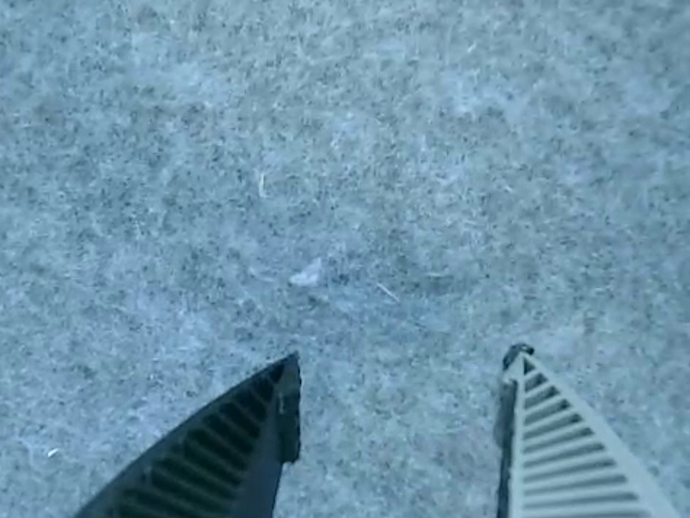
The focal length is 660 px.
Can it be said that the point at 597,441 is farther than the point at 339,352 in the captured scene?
No

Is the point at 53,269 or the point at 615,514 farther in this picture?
the point at 53,269

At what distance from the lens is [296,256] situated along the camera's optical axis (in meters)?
0.152

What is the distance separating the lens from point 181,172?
0.514ft

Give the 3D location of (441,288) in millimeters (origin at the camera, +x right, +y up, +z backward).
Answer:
(22, -7, -148)

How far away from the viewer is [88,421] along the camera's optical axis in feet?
0.516

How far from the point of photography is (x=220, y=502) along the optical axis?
9.2 cm

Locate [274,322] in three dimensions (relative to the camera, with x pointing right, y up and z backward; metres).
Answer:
(-0.016, -0.015, -0.152)

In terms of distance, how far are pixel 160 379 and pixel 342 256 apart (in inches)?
2.06

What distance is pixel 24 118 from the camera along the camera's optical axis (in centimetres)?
16.3

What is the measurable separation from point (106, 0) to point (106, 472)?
0.373ft

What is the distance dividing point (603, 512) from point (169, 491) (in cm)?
5.8

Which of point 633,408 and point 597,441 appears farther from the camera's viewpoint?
point 633,408

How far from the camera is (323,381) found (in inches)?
5.92

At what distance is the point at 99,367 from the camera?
158mm

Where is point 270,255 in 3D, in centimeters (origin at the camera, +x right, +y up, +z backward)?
(-1.7, 0.1, -15.3)

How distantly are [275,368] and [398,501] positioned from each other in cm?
4.7

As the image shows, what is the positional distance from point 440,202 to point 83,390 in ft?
0.315

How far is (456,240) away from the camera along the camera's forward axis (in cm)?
14.8

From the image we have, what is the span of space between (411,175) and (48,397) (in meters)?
0.102

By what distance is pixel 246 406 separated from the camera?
115mm
